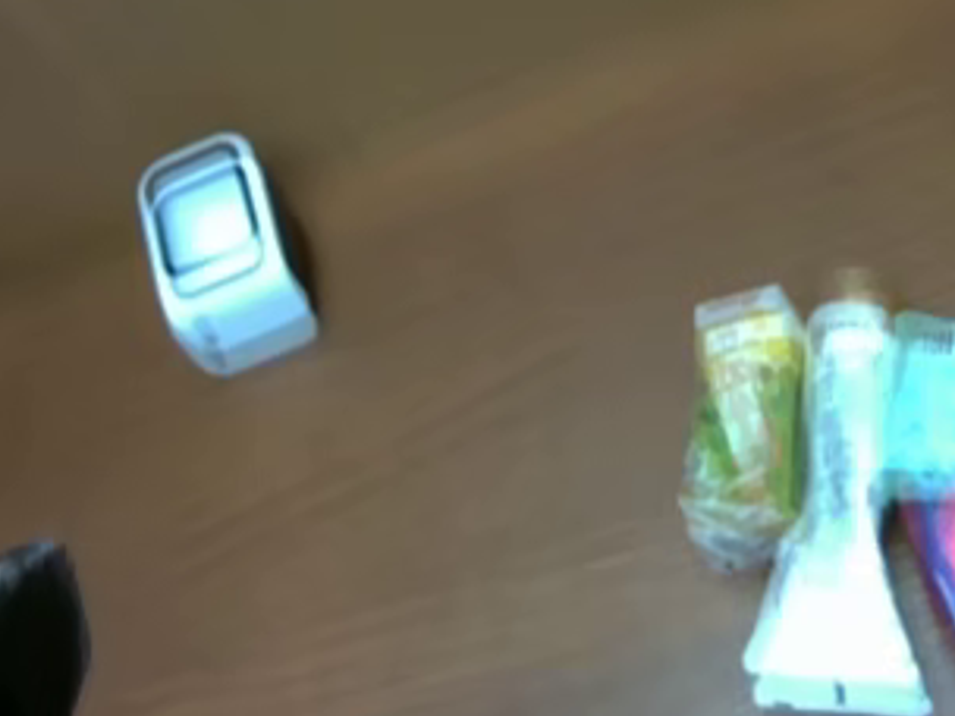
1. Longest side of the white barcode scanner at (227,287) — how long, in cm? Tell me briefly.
close to 16.0 cm
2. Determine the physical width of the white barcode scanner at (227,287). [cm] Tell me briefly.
Looks like 9.4 cm.
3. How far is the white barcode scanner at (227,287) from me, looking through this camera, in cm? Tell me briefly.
67.1 cm from the camera.
